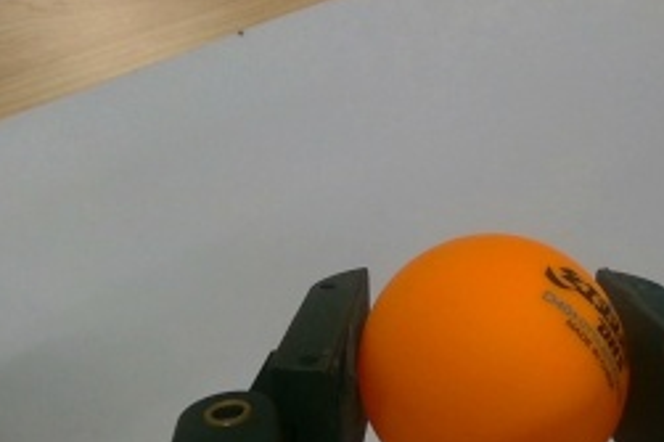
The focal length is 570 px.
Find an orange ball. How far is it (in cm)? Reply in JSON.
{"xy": [496, 369], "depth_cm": 8.0}
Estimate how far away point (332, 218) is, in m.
0.268
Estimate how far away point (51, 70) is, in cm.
29.6
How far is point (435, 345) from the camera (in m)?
0.082
